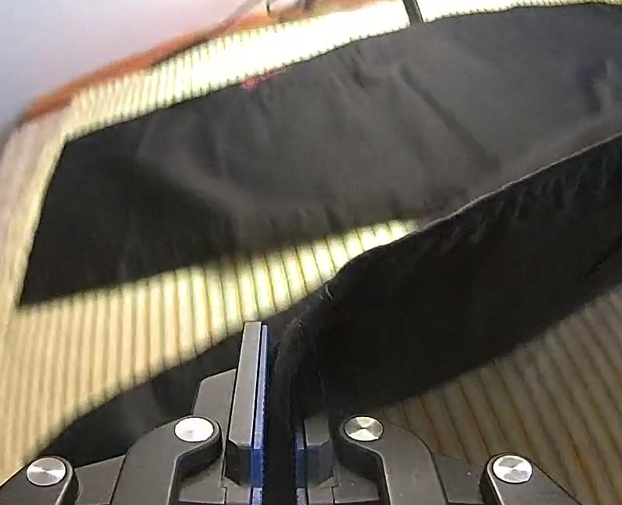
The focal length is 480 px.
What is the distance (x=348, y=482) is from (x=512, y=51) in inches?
16.22

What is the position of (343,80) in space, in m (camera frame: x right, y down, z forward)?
(0.028, -0.141, 0.377)

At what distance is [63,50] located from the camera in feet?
1.640

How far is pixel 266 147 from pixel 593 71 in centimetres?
29.2

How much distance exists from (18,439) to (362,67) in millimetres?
375

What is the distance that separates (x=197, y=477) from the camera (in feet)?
0.241

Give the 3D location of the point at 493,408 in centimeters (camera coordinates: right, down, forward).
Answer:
(7.8, 6.8, 18.8)

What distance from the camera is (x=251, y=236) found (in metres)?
0.278

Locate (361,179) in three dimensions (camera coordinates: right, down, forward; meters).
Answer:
(0.032, -0.045, 0.295)

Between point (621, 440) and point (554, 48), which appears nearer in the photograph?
point (621, 440)

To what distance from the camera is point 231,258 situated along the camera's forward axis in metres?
0.271

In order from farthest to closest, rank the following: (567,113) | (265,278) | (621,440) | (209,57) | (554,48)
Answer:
(209,57) > (554,48) > (567,113) > (265,278) > (621,440)

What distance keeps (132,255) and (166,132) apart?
13.2 cm

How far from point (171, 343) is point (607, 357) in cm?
21.6

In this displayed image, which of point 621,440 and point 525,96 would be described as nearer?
point 621,440

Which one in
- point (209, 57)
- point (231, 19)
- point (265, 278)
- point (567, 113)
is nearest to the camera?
point (265, 278)

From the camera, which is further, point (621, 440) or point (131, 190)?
point (131, 190)

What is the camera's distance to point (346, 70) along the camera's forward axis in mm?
388

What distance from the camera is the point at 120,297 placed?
0.265 metres

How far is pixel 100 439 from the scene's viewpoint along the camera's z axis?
0.678 feet

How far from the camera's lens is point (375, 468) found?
7.6 cm

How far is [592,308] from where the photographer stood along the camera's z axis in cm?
20.6

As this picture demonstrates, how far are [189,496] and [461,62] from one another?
0.394m
